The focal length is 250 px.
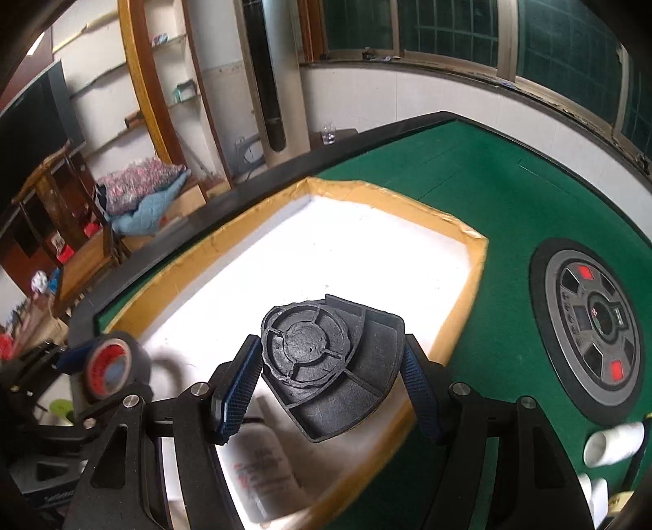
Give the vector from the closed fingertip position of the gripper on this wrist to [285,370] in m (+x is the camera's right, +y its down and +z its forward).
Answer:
(-0.020, 0.005, -0.026)

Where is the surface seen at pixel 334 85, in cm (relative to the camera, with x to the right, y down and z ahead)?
(4.8, -129.4, 134.2)

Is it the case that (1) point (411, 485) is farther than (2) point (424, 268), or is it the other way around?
(2) point (424, 268)

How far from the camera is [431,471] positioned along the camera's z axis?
0.105m

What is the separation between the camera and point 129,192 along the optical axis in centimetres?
97.9

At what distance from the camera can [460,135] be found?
0.410m

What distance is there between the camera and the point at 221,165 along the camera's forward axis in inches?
62.41

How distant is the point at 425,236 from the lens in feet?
0.699

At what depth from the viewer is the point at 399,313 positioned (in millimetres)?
173

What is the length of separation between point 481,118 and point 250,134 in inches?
64.07

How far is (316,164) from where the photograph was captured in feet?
1.044

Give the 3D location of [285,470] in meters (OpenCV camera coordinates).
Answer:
(-0.021, 0.095, 0.095)

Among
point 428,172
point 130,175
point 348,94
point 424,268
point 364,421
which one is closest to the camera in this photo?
point 364,421

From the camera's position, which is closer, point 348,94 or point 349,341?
point 349,341

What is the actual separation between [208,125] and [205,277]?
1659 millimetres

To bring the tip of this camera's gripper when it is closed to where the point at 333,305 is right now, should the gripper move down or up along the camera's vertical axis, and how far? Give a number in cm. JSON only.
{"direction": "up", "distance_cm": 2.3}

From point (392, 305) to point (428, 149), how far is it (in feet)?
1.042

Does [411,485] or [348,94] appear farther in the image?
[348,94]

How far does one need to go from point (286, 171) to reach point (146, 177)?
1298 millimetres

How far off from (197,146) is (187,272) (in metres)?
1.774

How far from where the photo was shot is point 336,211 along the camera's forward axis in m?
0.244

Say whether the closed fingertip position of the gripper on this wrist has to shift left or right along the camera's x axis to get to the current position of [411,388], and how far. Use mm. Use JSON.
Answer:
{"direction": "right", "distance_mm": 34}

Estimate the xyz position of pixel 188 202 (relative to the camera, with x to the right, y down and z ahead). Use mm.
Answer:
(-800, -433, 1249)

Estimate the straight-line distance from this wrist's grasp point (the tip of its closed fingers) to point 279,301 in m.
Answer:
0.071

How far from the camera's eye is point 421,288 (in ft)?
0.604

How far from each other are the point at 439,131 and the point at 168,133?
5.234ft

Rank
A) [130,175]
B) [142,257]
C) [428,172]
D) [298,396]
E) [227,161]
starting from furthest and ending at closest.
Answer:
1. [227,161]
2. [130,175]
3. [428,172]
4. [142,257]
5. [298,396]
